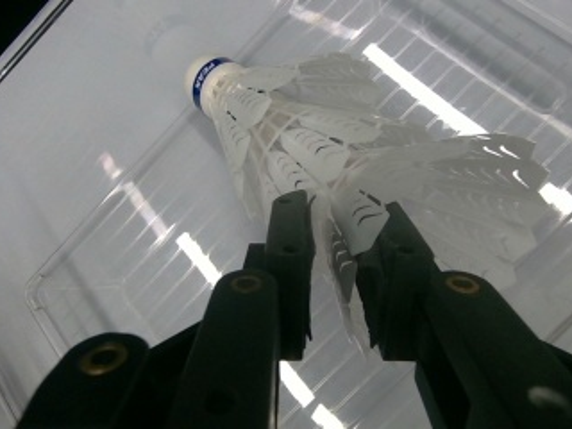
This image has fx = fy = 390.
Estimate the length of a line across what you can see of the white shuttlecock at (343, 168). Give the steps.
Physical size ≈ 13.4 cm
Endpoints: (194, 96), (522, 255)
Apparent size = √((522 - 194)² + (255 - 96)²) = 365 px
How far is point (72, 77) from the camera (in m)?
0.215
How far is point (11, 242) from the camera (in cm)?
20.7
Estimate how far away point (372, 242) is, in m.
0.093
